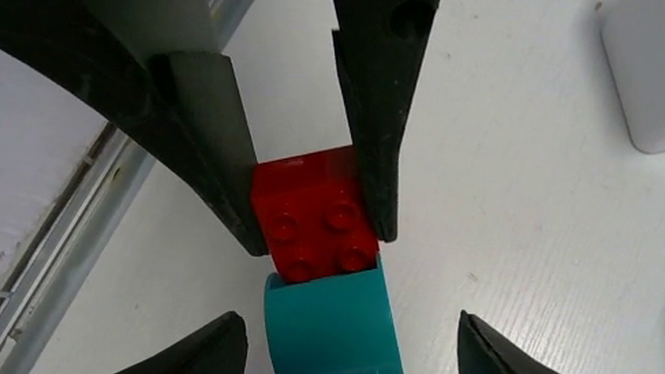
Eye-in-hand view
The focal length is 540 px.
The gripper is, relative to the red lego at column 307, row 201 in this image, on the right.
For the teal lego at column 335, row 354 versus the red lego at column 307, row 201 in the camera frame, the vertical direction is down.
